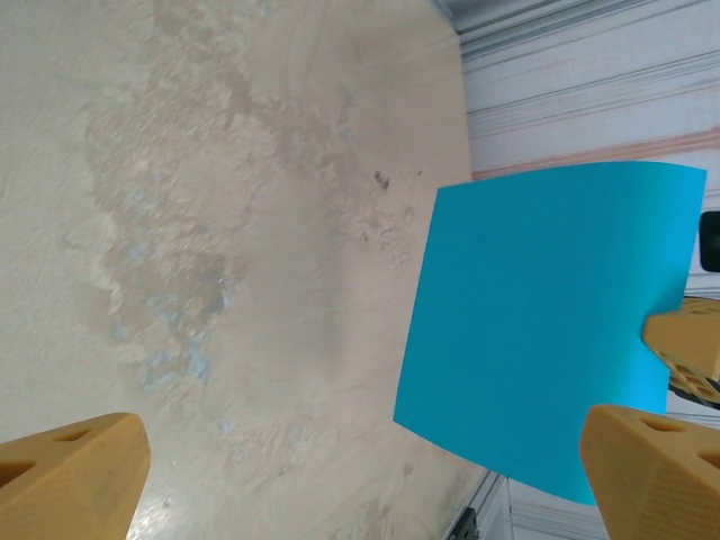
**Estimate the true distance between the point at column 640, row 381 and the point at column 48, row 52.**
34.2 centimetres

**What distance is the point at column 682, row 262 from the camera at?**
24.4 centimetres

**Figure out whether the point at column 163, row 512 or the point at column 235, row 227 is nearer the camera.**
the point at column 163, row 512

**Straight-line distance, the point at column 451, row 443 to the point at column 235, row 227?**
20.4 centimetres

**Could you check if the point at column 640, row 381 is closer to the camera than 42 centimetres?**
yep

**Is the point at column 48, row 52 nearer to the camera than the point at column 451, row 443, or the other way round?**
the point at column 48, row 52

**Guess how far the point at column 317, row 197 is from the lens.**
36.6 centimetres

